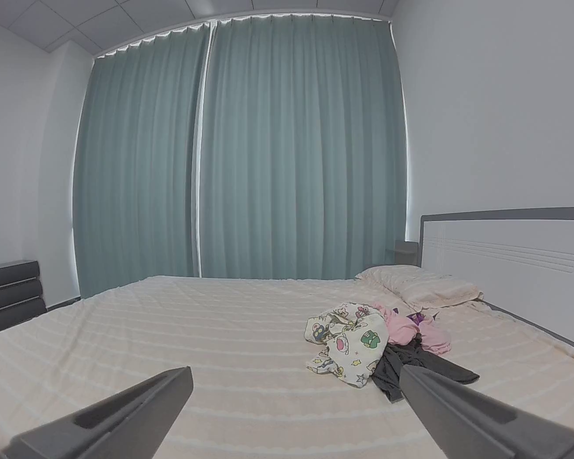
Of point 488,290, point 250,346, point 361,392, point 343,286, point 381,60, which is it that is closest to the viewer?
point 361,392

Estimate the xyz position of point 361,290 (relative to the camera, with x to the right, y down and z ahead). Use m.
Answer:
(0.399, 0.325, 1.155)

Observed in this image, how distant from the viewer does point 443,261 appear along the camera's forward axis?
3.899 feet

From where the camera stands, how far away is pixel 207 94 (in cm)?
187.7

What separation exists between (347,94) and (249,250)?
5.243 feet

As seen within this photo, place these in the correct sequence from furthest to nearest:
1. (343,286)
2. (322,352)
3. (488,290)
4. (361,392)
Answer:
1. (343,286)
2. (488,290)
3. (322,352)
4. (361,392)

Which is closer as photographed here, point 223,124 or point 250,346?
point 250,346

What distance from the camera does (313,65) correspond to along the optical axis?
184.2cm

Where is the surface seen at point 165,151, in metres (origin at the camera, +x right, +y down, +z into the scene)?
(-1.101, -0.733, 1.905)

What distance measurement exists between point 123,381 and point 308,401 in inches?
17.17

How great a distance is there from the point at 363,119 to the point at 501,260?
1557 millimetres

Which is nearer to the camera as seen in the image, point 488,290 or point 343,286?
point 488,290

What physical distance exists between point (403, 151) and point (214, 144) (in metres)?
1.611

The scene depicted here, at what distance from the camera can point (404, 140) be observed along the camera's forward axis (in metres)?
1.796

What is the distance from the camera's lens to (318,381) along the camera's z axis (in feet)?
1.454

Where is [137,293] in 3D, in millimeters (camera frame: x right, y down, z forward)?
(-847, 337, 1117)

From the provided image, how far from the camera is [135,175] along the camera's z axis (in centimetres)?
192.6

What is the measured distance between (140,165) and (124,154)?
243mm

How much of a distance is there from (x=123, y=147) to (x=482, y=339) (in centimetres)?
289.5

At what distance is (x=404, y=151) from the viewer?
5.913 ft

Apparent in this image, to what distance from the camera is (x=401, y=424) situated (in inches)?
11.46

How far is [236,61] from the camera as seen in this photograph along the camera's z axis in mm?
1869

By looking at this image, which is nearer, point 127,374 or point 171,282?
point 127,374
